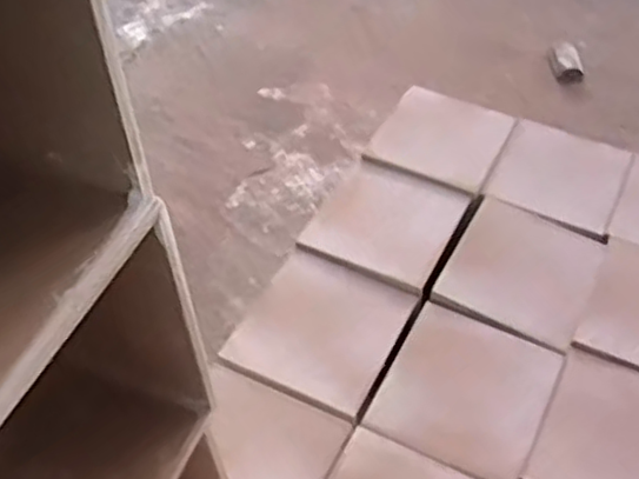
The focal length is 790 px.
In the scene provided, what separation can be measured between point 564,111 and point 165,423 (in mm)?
1444

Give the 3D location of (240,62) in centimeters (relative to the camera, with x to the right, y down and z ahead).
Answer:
(-16.8, -37.9, 171.5)

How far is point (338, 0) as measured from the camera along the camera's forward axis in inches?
74.36

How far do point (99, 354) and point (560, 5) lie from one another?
5.530 ft

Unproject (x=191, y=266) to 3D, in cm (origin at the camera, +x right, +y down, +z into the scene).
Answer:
(-20.6, 4.3, 130.6)

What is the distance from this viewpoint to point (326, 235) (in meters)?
0.634

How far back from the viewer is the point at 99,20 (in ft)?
0.537

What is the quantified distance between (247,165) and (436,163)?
0.860 metres

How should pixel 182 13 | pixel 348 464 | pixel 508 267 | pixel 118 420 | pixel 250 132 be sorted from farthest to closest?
pixel 182 13
pixel 250 132
pixel 508 267
pixel 348 464
pixel 118 420

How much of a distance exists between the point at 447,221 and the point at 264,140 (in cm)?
95.6

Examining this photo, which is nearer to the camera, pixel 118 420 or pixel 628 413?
pixel 118 420

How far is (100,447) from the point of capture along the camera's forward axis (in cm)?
28.0

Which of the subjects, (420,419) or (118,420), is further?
(420,419)

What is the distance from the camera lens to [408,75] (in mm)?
1629

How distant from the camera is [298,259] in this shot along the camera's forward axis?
619 mm

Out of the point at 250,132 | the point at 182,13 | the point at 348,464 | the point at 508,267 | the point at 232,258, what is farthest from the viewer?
the point at 182,13

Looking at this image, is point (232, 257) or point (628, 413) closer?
point (628, 413)

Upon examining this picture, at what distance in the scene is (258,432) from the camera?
531mm

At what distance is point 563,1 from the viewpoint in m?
1.756

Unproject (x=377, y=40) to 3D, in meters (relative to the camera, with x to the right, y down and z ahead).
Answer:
(0.128, -0.439, 1.737)

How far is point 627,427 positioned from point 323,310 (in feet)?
0.744

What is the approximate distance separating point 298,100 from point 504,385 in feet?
3.841

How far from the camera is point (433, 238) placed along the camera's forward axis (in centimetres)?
62.6
